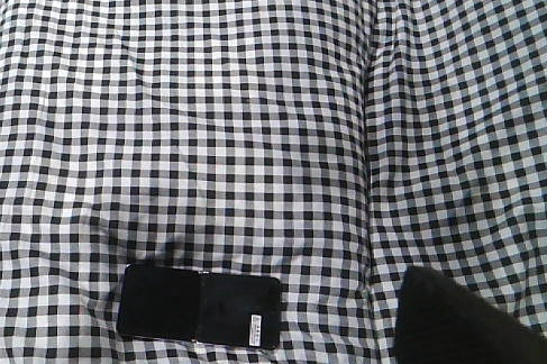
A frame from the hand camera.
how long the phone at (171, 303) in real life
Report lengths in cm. ~17 cm
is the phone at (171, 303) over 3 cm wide yes
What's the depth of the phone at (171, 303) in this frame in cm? ~58 cm
